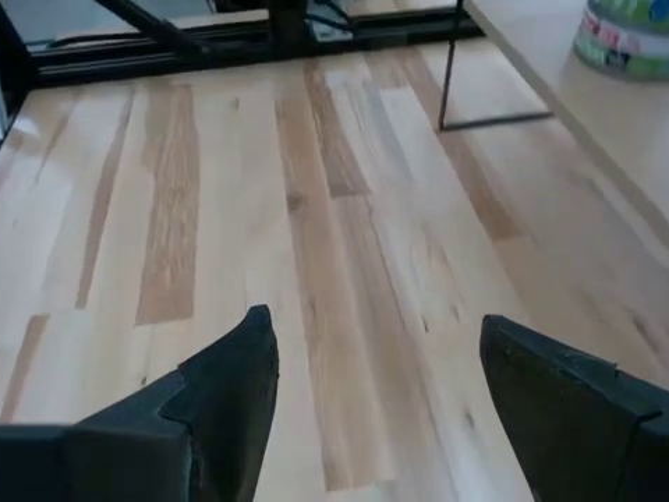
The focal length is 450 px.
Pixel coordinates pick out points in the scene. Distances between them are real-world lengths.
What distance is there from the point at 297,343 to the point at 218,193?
0.644 feet

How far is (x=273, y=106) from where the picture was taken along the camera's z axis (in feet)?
1.849

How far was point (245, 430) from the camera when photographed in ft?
0.270

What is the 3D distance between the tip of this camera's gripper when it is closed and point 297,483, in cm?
21.8

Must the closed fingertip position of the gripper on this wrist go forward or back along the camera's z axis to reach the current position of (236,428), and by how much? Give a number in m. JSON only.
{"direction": "back", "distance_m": 0.032}

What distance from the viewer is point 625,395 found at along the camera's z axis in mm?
64

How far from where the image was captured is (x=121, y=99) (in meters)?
0.591

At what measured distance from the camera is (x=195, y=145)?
1.701ft

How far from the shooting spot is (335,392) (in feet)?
1.050

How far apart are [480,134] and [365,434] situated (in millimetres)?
361

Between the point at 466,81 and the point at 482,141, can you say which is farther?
the point at 466,81

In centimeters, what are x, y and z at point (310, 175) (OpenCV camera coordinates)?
(-2.5, -8.0, 47.5)

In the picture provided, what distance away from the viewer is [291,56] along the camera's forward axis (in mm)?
641

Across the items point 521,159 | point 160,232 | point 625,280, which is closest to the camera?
point 625,280

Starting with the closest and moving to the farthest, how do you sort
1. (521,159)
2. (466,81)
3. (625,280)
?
(625,280) → (521,159) → (466,81)

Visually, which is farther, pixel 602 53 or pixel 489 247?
pixel 489 247

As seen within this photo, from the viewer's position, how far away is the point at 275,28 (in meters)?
0.619

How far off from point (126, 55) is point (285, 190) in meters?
0.369

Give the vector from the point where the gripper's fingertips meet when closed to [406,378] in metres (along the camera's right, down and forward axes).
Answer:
(0.039, 0.073, 0.216)

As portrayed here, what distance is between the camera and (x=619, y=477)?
62 millimetres

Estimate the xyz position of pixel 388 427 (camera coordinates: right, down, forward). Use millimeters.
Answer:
(36, 119, 302)

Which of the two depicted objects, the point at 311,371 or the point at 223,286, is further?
the point at 223,286

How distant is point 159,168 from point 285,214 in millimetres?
163

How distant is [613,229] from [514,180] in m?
0.102

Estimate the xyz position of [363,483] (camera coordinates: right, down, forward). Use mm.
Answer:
(18, 146, 281)

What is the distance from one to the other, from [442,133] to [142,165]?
33.7 centimetres

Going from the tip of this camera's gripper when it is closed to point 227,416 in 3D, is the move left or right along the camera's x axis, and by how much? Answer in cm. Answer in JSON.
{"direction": "left", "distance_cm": 3.0}
